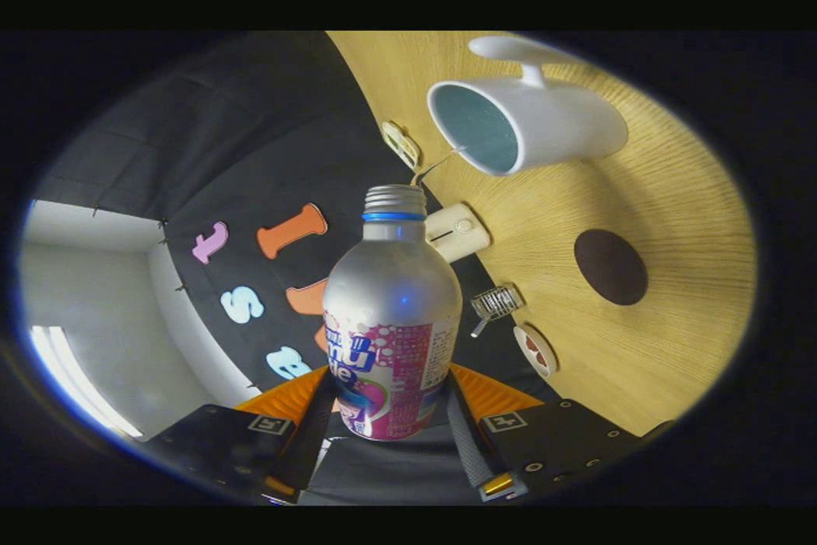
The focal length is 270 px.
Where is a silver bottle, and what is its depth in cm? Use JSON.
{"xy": [392, 300], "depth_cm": 9.5}
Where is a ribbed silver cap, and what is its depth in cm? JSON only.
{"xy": [395, 197], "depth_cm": 10.0}
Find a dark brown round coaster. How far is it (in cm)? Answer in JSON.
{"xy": [602, 262], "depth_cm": 14.9}
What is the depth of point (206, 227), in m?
0.989
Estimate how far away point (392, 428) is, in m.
0.115
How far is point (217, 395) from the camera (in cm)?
127.8
